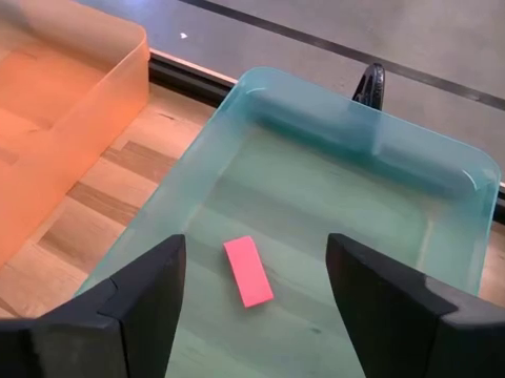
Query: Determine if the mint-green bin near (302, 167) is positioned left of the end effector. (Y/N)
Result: N
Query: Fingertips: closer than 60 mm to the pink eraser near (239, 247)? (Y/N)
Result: N
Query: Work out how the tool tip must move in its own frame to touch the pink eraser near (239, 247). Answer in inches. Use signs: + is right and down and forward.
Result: -0.1, 2.8, 4.9
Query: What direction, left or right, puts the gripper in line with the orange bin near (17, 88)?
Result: left
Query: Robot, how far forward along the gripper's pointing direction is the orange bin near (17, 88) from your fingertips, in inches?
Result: 10.0
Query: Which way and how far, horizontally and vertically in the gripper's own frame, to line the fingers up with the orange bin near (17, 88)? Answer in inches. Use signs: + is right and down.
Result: -8.7, -1.3
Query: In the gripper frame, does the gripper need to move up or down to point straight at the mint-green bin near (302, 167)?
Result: down
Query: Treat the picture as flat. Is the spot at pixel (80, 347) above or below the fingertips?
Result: below
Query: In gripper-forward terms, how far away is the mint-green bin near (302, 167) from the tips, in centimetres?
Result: 18.6
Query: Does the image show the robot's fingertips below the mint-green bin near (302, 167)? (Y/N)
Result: Y
